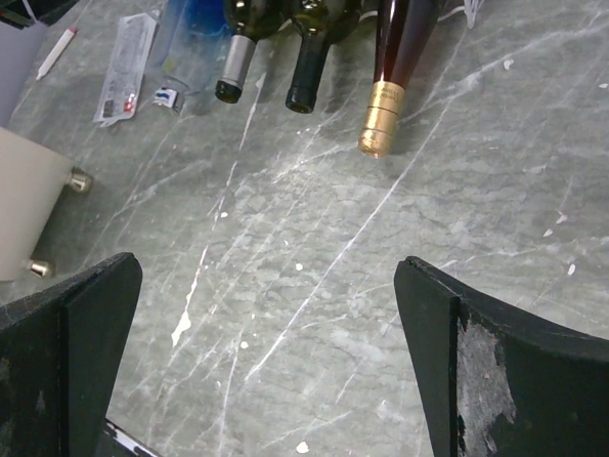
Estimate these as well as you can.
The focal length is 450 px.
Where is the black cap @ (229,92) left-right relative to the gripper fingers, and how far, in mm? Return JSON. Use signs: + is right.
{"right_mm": -54}

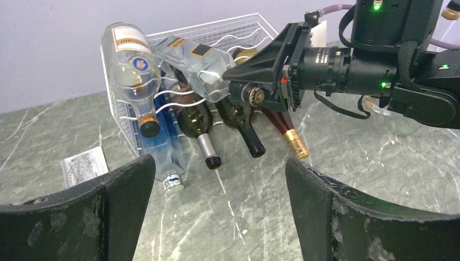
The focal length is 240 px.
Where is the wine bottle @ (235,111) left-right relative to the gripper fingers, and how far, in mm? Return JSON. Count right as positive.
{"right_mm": 17}

